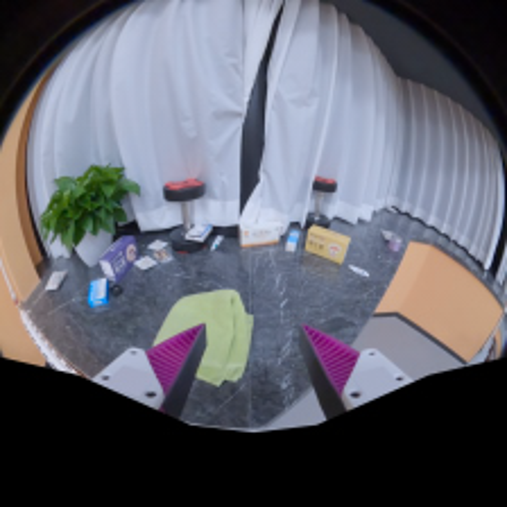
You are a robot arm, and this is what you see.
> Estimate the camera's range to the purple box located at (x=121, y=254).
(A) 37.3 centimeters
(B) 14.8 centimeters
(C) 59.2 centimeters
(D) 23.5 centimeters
C
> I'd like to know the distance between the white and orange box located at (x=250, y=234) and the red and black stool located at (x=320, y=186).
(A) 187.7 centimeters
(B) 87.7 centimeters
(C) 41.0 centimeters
C
